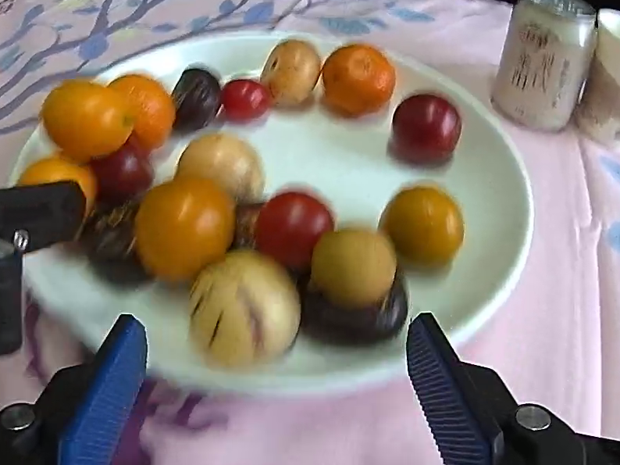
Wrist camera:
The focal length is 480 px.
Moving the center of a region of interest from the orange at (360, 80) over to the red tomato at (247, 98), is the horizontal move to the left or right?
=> left
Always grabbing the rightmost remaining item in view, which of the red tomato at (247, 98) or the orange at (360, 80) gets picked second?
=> the red tomato
